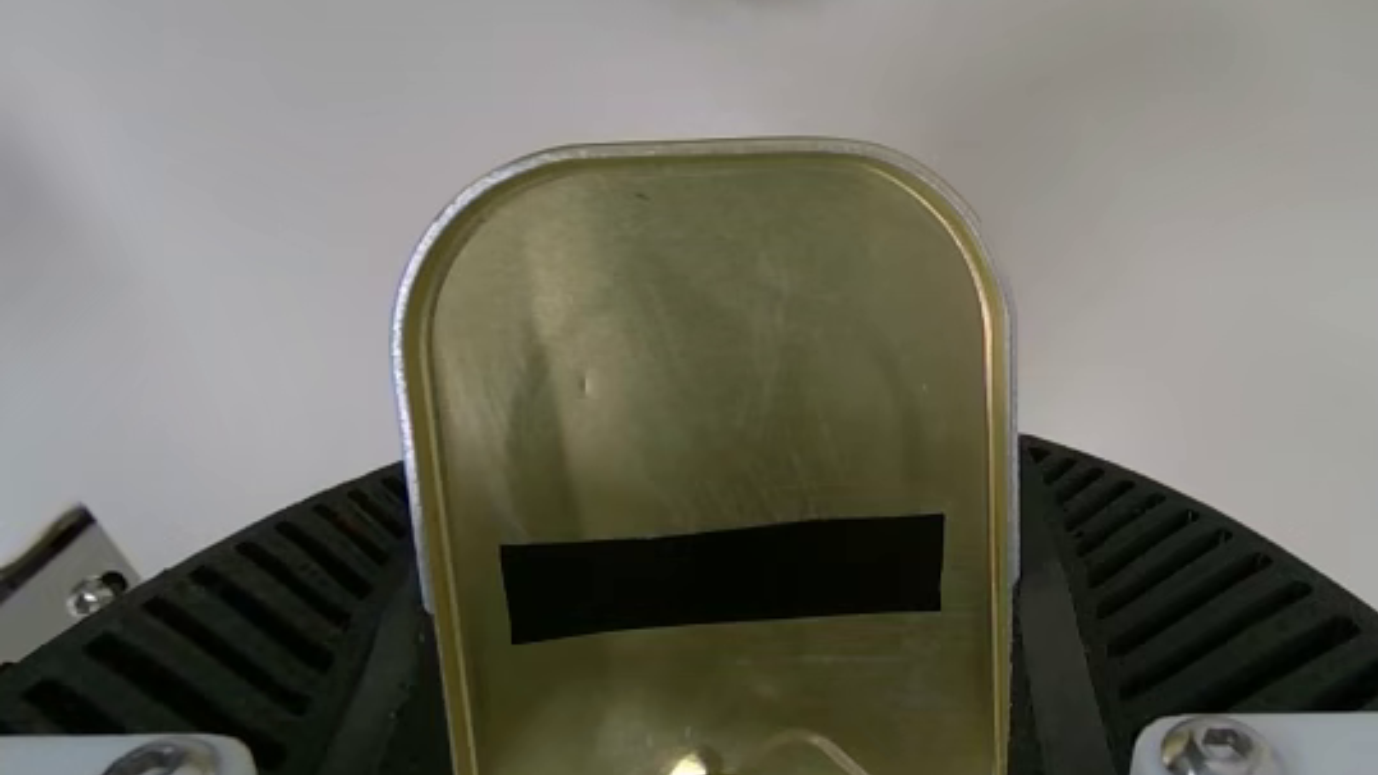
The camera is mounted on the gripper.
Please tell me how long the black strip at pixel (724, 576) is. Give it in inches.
I make the black strip at pixel (724, 576) about 1.6 inches.
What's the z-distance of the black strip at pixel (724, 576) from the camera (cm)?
Around 9.2 centimeters.
